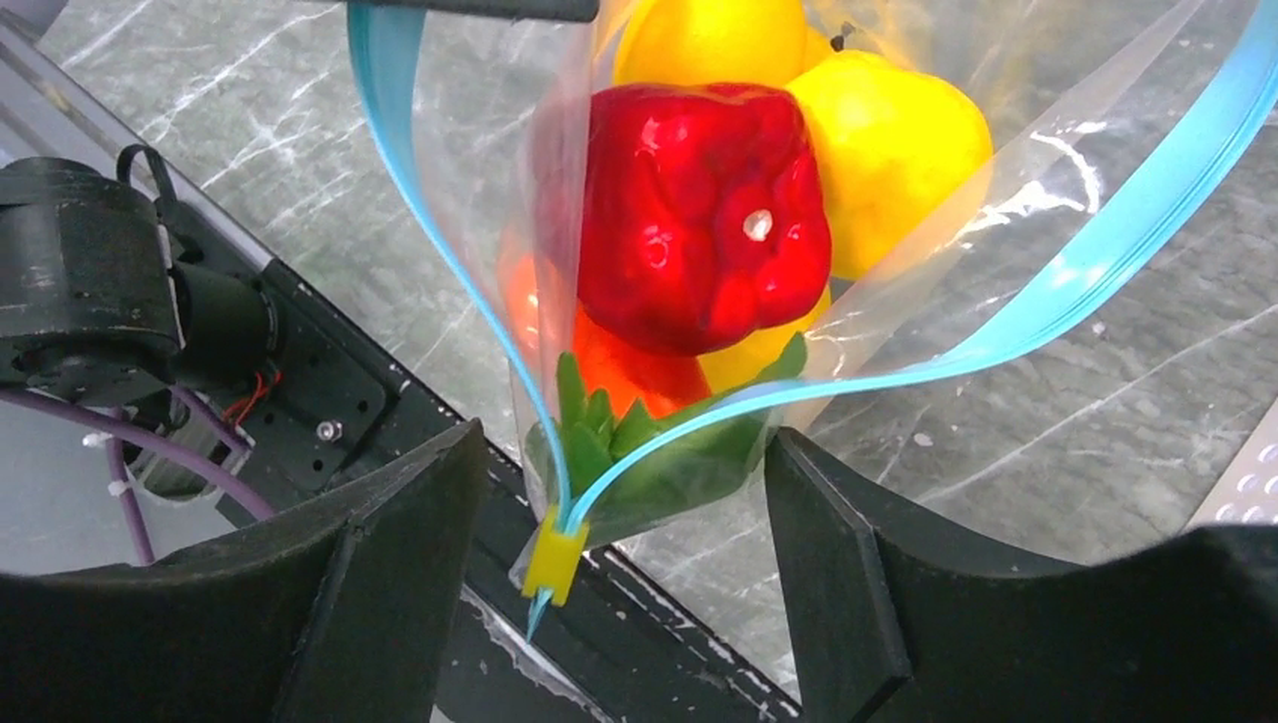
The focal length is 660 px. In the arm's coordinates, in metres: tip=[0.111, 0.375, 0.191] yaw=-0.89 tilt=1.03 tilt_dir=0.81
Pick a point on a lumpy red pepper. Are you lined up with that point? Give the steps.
Lumpy red pepper: pixel (703, 214)
Where the gripper would land if lowered vertically: (625, 440)
Error right in the picture: about 0.019 m
Error up in the picture: about 0.052 m
Picture right, in the arm's axes = (cos(yaw), sin(yaw)) = (cos(-0.89), sin(-0.89)) = (0.629, -0.777)
Picture up, in the arm's axes = (-sin(yaw), cos(yaw)) = (0.777, 0.629)
Move = error right * picture right + error up * picture up = 0.019 * (0.629, -0.777) + 0.052 * (0.777, 0.629) = (0.052, 0.018) m
Target = tip + move = (0.111, 0.375) + (0.052, 0.018) = (0.163, 0.393) m
Length of the move = sqrt(0.052^2 + 0.018^2) = 0.055 m
Lined up (within 0.02 m)? 0.055 >= 0.02, so no
